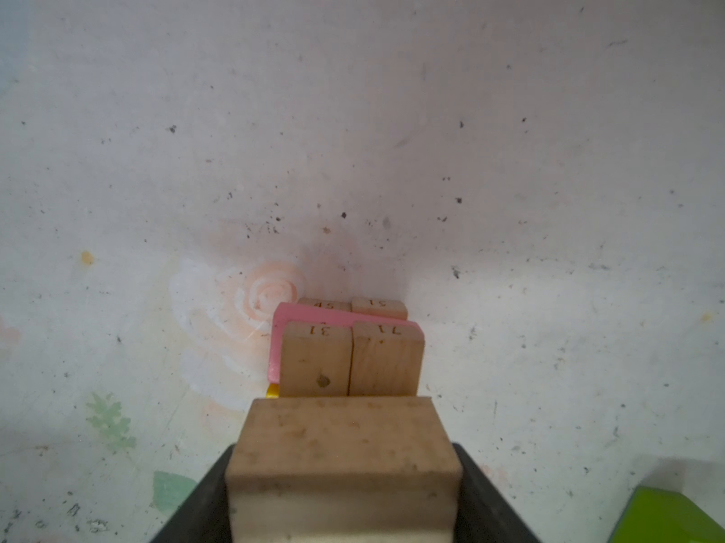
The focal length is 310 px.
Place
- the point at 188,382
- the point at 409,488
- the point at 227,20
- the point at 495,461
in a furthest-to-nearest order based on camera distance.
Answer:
the point at 495,461 → the point at 188,382 → the point at 227,20 → the point at 409,488

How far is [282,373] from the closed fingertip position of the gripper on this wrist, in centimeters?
3.2

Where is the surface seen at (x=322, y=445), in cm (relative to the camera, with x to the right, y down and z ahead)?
(-1.1, 4.5, 8.2)

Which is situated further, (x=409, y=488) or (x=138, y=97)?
(x=138, y=97)

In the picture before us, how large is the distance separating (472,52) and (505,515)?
0.146 metres

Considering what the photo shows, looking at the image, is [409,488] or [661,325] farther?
[661,325]

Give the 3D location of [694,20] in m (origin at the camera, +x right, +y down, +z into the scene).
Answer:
(0.129, -0.092, 0.133)

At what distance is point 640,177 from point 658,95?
1.18 inches

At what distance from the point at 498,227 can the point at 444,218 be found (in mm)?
25

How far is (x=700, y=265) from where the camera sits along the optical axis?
0.503 ft

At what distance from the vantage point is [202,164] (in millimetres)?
130

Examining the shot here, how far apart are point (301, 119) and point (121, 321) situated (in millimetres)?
123

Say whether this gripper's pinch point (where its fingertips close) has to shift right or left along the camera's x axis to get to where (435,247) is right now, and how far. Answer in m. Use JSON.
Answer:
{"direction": "right", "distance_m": 0.040}

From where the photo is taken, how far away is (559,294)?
0.499 ft

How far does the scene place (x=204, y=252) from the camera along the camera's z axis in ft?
0.451

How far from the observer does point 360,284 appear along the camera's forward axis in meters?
0.145

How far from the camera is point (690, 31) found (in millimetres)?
134

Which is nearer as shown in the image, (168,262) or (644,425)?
(168,262)

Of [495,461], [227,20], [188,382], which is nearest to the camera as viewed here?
[227,20]

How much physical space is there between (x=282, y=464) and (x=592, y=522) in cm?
21.2

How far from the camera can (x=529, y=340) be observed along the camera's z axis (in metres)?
0.156

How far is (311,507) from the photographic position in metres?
0.076

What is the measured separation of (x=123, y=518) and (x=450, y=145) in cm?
25.8

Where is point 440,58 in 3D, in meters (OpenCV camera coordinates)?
(0.031, -0.080, 0.129)

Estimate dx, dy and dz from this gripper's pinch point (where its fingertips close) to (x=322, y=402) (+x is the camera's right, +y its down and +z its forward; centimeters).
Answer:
(-0.6, -1.6, 0.4)

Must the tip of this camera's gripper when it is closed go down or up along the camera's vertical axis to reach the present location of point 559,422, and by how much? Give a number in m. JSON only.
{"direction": "down", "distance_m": 0.021}

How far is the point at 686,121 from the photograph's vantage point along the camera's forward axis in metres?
0.140
